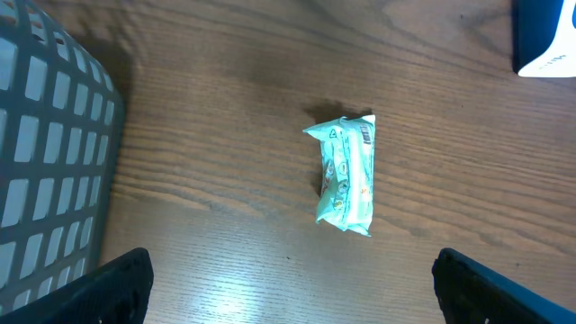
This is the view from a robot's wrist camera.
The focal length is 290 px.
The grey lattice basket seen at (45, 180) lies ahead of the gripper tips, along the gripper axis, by 8.9 cm.
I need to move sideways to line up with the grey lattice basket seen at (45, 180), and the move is 15.5 cm to the left.
